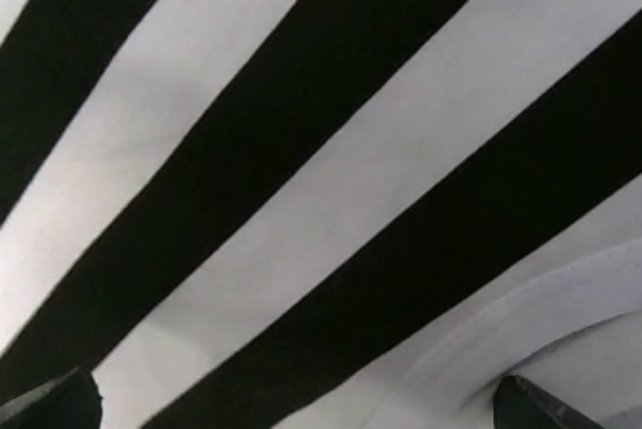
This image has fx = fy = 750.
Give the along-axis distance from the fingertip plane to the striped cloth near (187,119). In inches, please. 1.5 in
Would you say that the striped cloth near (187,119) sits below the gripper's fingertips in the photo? No
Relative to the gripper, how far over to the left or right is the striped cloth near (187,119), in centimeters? Left 2.1 cm
